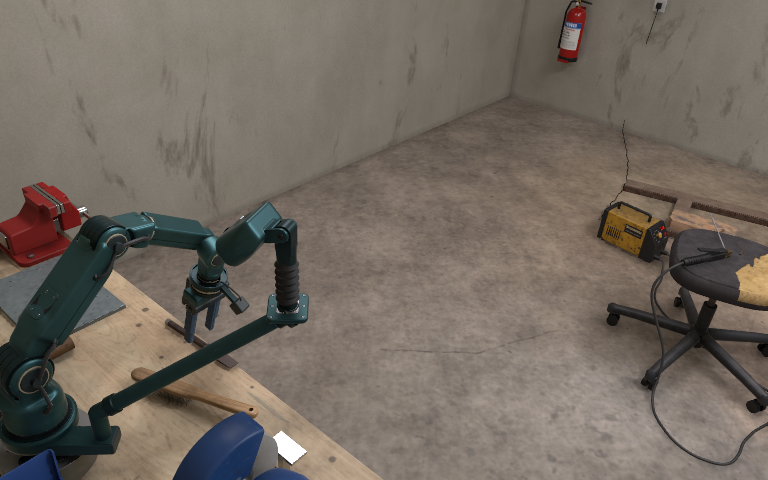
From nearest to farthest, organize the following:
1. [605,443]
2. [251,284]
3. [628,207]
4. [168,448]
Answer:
[168,448]
[605,443]
[251,284]
[628,207]

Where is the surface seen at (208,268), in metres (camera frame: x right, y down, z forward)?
(-0.313, 0.051, 1.120)

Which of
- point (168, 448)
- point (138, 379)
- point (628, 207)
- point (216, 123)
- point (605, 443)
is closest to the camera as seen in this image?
point (168, 448)

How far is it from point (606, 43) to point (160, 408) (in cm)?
453.6

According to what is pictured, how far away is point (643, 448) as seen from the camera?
7.504 ft

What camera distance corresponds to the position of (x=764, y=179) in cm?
432.6

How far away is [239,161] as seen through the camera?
339.1 cm

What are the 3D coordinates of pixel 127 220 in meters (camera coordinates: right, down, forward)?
(-0.410, -0.031, 1.002)

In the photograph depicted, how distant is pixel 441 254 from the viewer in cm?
328.9

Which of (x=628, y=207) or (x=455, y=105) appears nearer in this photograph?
(x=628, y=207)

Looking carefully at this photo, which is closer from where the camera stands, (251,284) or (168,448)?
(168,448)

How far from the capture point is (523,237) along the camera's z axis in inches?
137.17

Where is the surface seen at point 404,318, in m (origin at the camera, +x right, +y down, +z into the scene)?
(0.092, 0.354, 2.829)

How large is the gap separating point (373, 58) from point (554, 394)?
236.2cm

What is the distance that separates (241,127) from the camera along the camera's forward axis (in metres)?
3.31

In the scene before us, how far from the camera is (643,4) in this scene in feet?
14.70

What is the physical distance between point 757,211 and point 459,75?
2.21 meters

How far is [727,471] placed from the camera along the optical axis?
222.3 cm

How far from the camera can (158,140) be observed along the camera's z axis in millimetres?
2953

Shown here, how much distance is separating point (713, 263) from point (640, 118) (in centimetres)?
265.8

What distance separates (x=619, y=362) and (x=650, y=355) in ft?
0.53

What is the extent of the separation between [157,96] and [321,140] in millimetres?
1171

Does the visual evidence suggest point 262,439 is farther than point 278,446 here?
No
